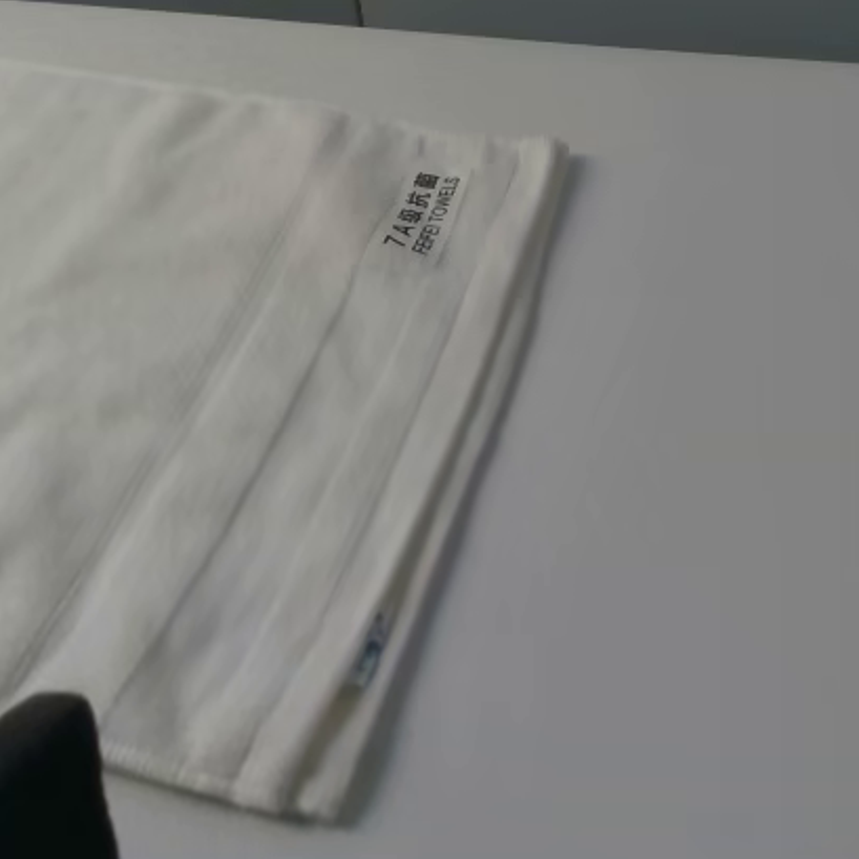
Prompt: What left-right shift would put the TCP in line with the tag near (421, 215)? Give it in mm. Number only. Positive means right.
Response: -47

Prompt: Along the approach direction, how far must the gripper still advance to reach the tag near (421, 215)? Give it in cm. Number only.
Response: 44.1

